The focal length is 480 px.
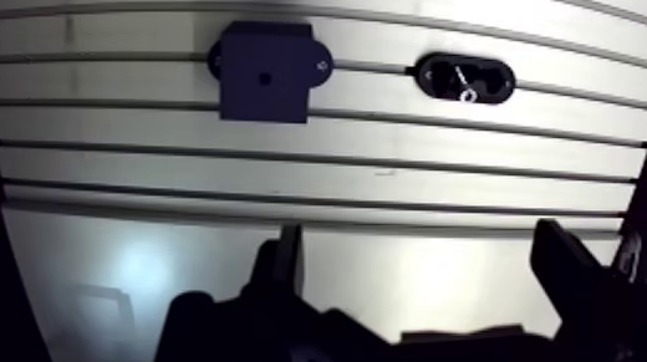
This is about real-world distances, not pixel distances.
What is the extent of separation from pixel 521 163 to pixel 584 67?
0.130 meters

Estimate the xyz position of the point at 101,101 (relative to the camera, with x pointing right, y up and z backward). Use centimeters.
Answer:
(-23.3, 8.3, -45.8)

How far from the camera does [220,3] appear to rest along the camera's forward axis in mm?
424

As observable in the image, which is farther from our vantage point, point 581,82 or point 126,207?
point 126,207

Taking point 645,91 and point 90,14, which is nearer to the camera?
point 90,14

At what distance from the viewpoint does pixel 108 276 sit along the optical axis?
1.775ft

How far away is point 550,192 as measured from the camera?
519 mm

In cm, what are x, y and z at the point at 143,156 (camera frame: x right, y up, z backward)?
(-19.2, 2.6, -48.4)

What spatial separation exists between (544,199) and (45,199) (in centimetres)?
59.5

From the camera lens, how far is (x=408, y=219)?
0.530 m

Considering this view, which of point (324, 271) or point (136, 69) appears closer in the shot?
point (136, 69)

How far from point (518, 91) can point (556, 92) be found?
0.166ft

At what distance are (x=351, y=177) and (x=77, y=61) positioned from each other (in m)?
0.314

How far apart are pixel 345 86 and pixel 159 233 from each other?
26.0 centimetres

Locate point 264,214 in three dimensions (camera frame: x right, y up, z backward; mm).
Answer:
(-65, -37, -521)

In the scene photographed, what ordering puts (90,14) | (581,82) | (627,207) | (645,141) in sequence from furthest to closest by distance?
(627,207) > (645,141) > (581,82) > (90,14)

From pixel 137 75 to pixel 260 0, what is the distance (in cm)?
14.4

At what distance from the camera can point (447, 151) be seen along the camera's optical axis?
49.3 cm

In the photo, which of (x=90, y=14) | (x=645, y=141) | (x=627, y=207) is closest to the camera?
(x=90, y=14)

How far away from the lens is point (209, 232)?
51.3 centimetres

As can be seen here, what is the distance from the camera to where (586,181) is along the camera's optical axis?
1.693 ft

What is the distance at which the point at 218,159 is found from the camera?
48.9 centimetres

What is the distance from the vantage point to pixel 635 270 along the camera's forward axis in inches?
21.82
